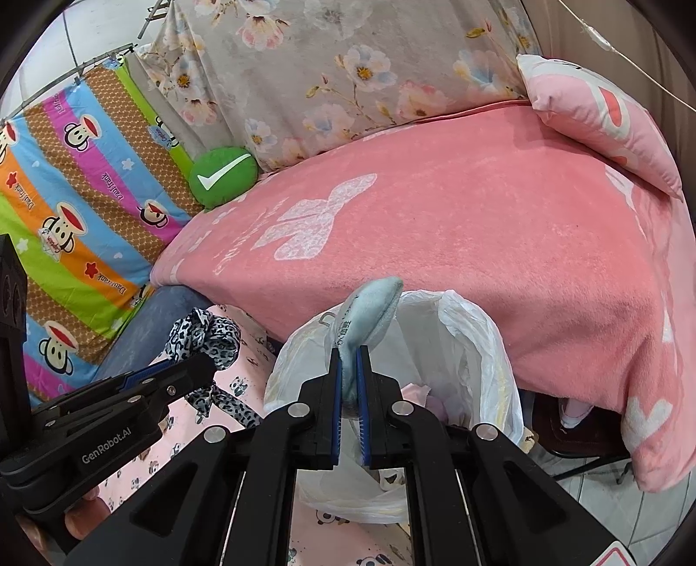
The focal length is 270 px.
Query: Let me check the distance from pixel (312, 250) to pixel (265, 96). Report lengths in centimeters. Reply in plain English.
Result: They're about 82.6 centimetres apart.
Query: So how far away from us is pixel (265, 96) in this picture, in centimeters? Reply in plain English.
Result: Maybe 79.6 centimetres.
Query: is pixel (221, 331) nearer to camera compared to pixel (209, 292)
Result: Yes
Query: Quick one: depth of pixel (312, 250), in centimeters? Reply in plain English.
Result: 41.7 centimetres.
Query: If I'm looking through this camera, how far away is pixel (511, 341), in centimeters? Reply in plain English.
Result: Approximately 25.5 centimetres.
